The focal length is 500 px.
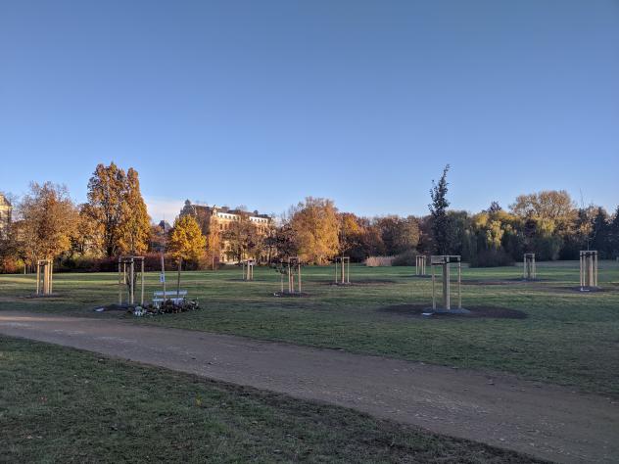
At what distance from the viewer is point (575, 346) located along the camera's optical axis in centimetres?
1009

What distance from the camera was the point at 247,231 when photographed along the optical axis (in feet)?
253

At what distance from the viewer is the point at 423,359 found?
894cm

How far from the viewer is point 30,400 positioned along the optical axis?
599 centimetres

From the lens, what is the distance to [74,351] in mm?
9398

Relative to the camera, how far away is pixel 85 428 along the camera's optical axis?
5.02 metres

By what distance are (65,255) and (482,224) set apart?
5317 centimetres

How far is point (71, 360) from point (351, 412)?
5.33 metres

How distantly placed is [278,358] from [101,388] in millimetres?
3264

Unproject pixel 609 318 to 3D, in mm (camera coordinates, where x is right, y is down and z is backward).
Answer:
(8546, 2468, -14203)

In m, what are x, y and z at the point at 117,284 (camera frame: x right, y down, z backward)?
(-12.63, 3.44, -32.75)

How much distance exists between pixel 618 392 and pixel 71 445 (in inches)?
266

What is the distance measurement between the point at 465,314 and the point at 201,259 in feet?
174

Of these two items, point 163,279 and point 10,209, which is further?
point 10,209

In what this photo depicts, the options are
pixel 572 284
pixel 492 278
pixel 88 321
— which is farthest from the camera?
pixel 492 278

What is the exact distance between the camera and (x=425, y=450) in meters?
4.55

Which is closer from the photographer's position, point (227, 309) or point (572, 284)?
point (227, 309)

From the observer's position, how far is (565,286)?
26.6 meters

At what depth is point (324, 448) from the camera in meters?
4.55

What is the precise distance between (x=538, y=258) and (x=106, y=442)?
7617cm

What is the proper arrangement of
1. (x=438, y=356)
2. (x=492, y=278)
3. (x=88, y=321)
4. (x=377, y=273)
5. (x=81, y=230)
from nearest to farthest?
(x=438, y=356) → (x=88, y=321) → (x=492, y=278) → (x=377, y=273) → (x=81, y=230)

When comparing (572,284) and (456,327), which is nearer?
(456,327)

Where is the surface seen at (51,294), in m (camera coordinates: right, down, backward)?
(-12.44, 3.00, -24.05)
